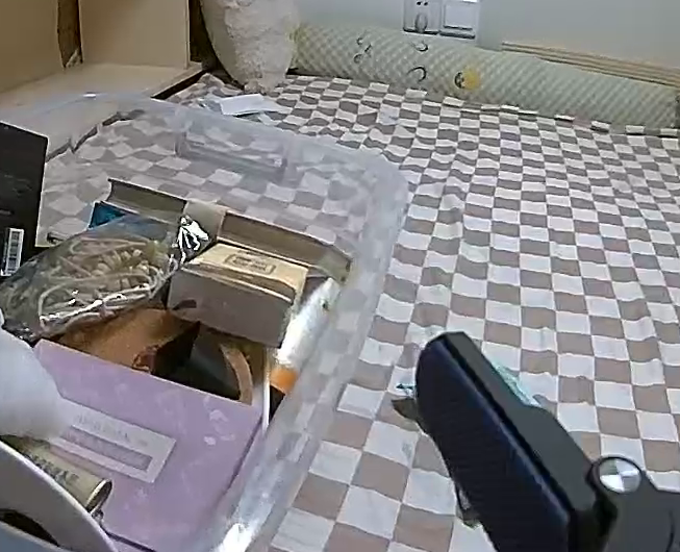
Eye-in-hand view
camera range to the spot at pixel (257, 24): 113 centimetres
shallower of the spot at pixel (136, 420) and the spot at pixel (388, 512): The spot at pixel (136, 420)
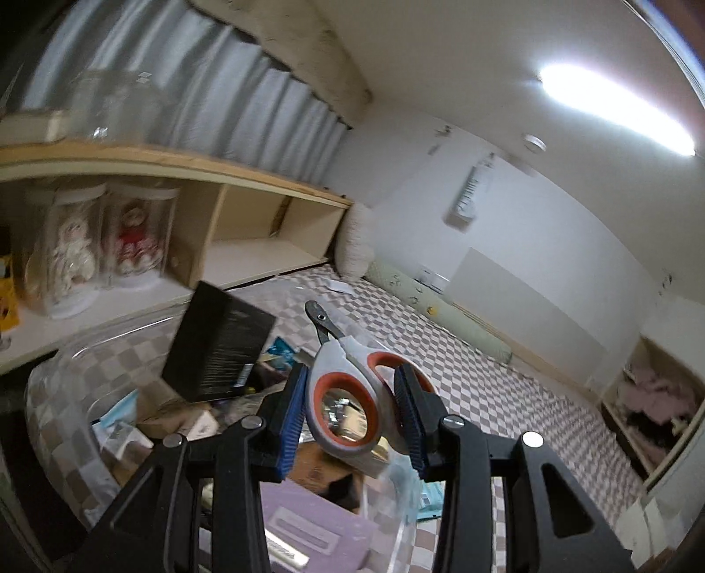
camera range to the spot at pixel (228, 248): 84 centimetres
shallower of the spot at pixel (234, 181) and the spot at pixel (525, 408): The spot at pixel (234, 181)
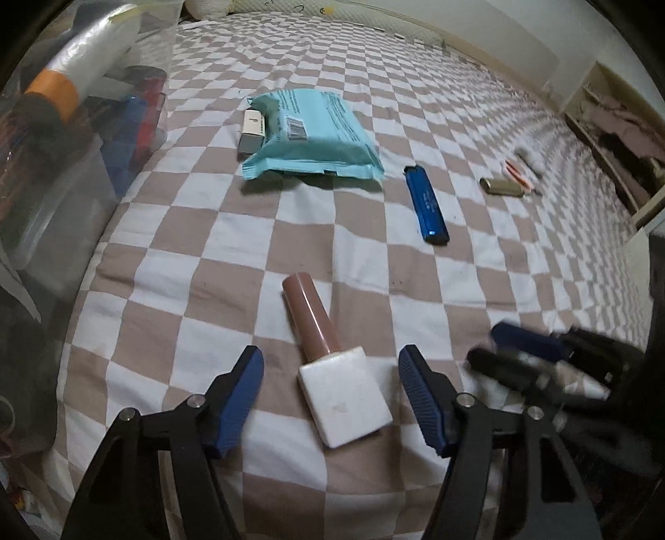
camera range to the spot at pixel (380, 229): 17 centimetres
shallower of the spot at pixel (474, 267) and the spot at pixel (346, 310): The spot at pixel (346, 310)
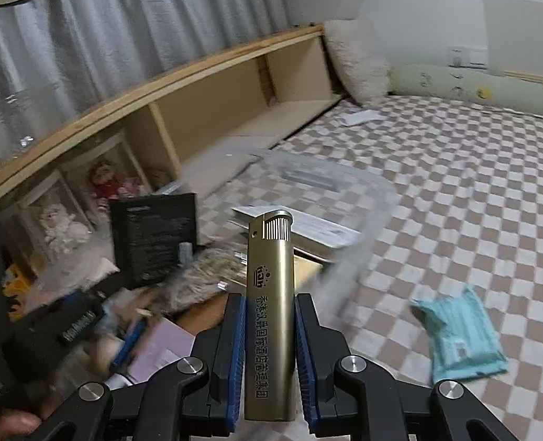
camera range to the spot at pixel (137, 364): 24 centimetres
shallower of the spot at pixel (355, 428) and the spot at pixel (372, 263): The spot at pixel (355, 428)
